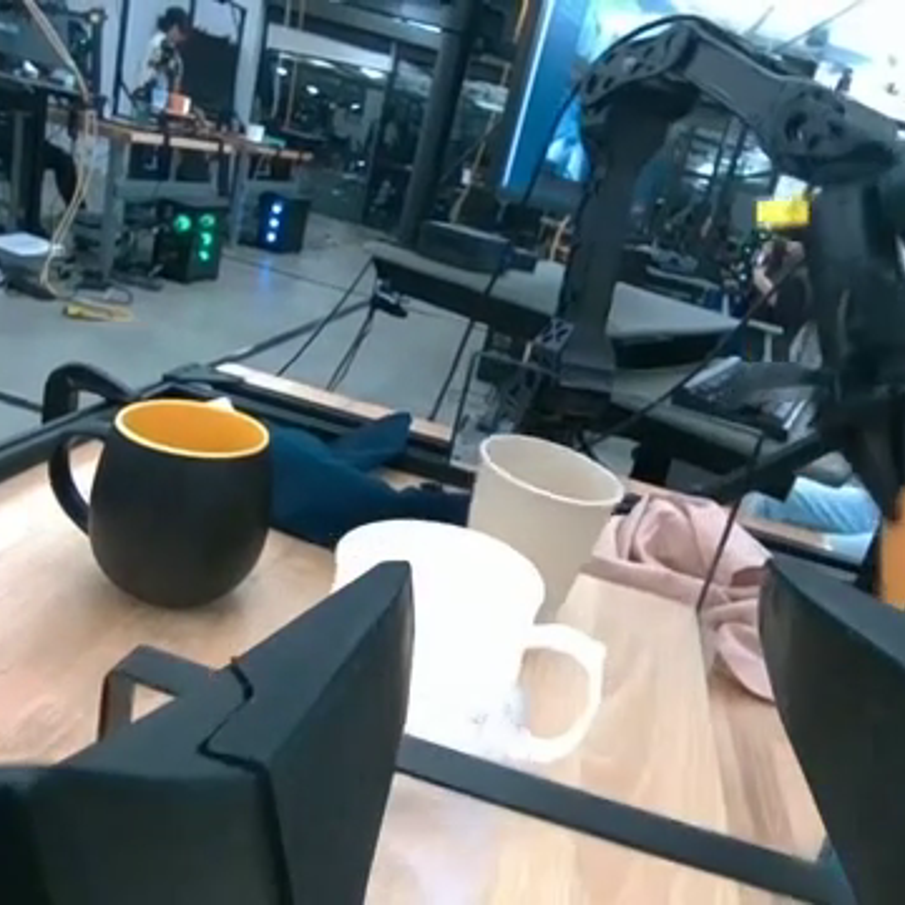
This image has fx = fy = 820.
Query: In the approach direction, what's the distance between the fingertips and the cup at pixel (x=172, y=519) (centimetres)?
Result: I'd say 32.4 centimetres.
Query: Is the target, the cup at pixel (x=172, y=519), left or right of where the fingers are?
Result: Left for the cup at pixel (x=172, y=519).
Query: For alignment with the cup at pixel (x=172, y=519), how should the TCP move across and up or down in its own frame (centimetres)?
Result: To line the gripper up with the cup at pixel (x=172, y=519) in its own frame, it should move 20.7 centimetres left and 13.3 centimetres down.
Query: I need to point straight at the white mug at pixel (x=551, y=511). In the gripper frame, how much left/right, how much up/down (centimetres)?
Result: It's 0.8 centimetres right and 12.8 centimetres down in the gripper's frame.
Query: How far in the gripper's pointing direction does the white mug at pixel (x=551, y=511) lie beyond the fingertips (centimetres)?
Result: Close to 32.5 centimetres.
